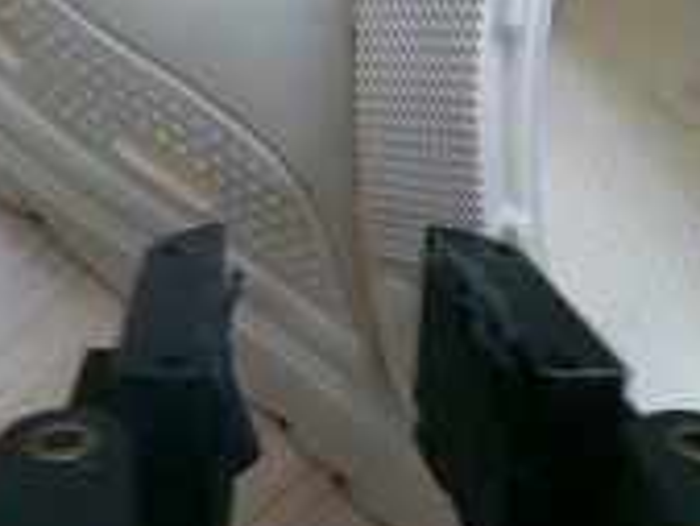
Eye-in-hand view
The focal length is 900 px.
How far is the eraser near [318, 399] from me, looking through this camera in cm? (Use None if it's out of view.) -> None
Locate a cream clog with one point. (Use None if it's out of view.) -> [432, 105]
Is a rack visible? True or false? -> False.
